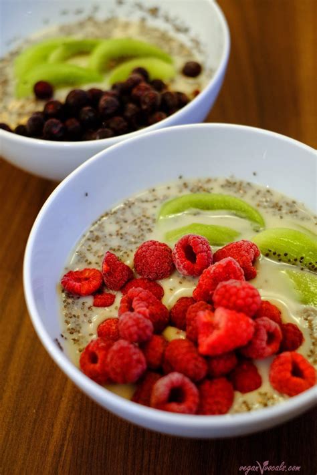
Q: Which sits closer to the camera, the kiwi slice located at (212,205) or the raspberry located at (223,331), in this frame?
A: the raspberry
Q: Identify the one closer to the camera: point (79,256) or point (124,87).
A: point (79,256)
Q: What is the Euclidean distance between the raspberry located at (223,331) and the kiwi slice located at (212,205)?
A: around 9.8 centimeters
Q: For this image, is point (287,359) less than 70 centimeters away from the camera? True or false?
A: true
